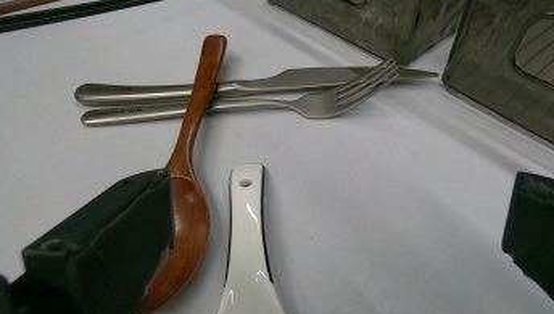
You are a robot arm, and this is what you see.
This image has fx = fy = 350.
the spot at (490, 185) z-depth	16 centimeters
the spot at (21, 184) observed depth	19 centimeters
the spot at (490, 185) to the spot at (21, 184) dist	24 centimeters
farther from viewpoint the spot at (176, 165) vs the spot at (94, 57)	the spot at (94, 57)
the spot at (5, 252) ↔ the spot at (176, 165) distance	8 centimeters
